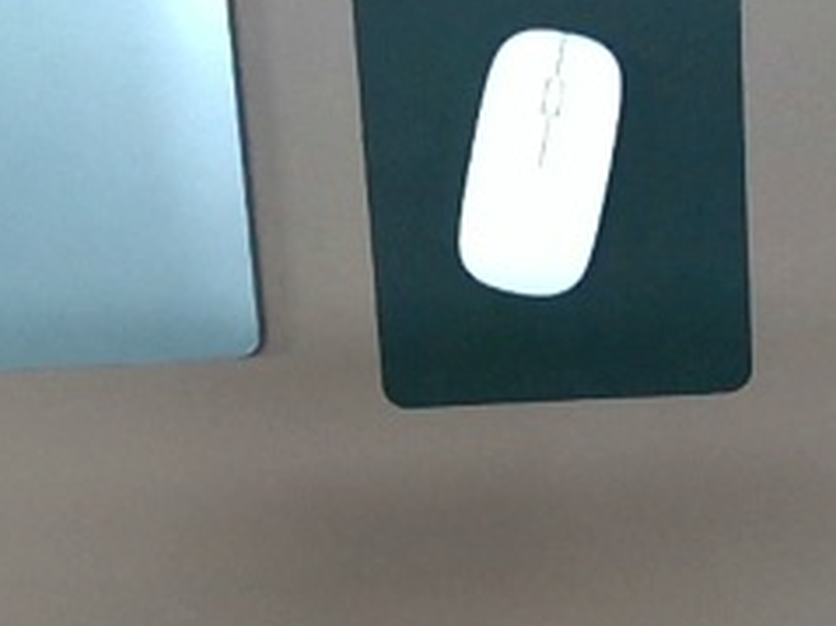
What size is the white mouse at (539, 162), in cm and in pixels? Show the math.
Actual size ≈ 11.3 cm
Endpoints: (516, 291), (564, 33)
Size in pixels = √((564 - 516)² + (291 - 33)²) = 262 px
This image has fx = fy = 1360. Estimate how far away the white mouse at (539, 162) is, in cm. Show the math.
Distance = focal length × actual size / size in pixels = 1360 × 11.3 / 262 = 58.7 cm
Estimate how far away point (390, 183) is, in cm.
59.0
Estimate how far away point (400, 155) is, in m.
0.588
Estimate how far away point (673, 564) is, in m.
0.612
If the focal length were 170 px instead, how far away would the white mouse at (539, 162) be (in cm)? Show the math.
Distance = focal length × actual size / size in pixels = 170 × 11.3 / 262 = 7.3 cm
